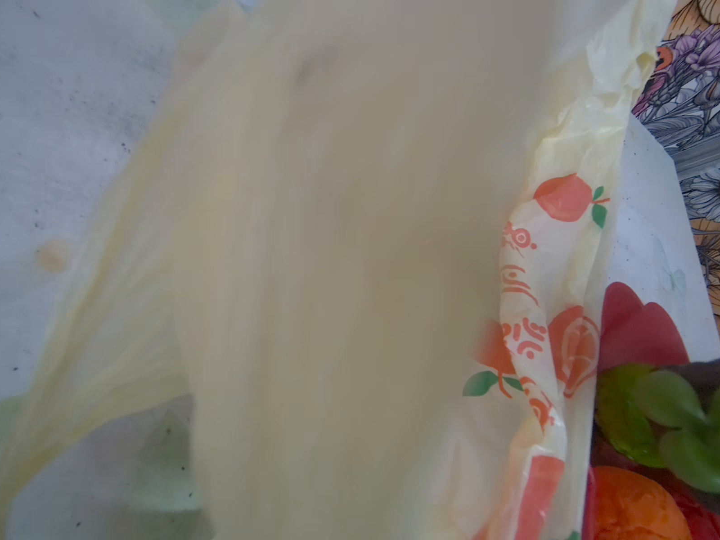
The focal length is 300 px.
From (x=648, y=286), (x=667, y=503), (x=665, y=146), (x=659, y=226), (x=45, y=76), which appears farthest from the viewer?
(x=665, y=146)

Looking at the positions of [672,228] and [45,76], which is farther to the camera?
[672,228]

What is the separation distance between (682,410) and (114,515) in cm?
25.8

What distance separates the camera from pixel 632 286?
403 mm

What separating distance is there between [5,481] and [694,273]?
828 mm

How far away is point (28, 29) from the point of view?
0.367 ft

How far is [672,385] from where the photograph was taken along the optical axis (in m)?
0.17

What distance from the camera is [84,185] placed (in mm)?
113

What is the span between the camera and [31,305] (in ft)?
0.33

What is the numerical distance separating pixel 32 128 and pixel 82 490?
12.7 cm

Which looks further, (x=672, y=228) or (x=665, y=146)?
(x=665, y=146)

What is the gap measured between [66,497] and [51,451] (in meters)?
0.01

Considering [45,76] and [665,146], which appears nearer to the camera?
[45,76]

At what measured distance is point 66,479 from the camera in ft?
0.32

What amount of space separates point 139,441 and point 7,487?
35 mm

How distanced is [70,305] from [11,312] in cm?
1.6

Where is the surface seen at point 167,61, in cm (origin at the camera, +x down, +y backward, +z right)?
(-9.7, -14.0, -9.6)

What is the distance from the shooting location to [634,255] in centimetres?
42.8

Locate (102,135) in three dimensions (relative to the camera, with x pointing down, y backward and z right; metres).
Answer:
(-0.054, -0.120, -0.110)

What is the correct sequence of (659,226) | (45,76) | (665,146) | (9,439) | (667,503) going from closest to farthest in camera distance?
(9,439) → (45,76) → (667,503) → (659,226) → (665,146)

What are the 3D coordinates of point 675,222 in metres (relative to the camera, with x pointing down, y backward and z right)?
(-0.077, -0.568, 0.543)

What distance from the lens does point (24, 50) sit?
11.0 centimetres

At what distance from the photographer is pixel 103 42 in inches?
4.97
